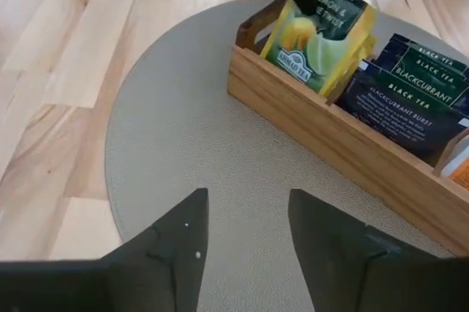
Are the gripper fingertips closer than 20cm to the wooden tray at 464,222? yes
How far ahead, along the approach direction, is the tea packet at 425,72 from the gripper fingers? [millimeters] 98mm
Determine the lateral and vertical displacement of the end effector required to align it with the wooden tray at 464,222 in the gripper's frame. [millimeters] right: 136mm / down: 48mm
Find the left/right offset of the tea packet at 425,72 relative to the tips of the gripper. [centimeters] right: 12cm
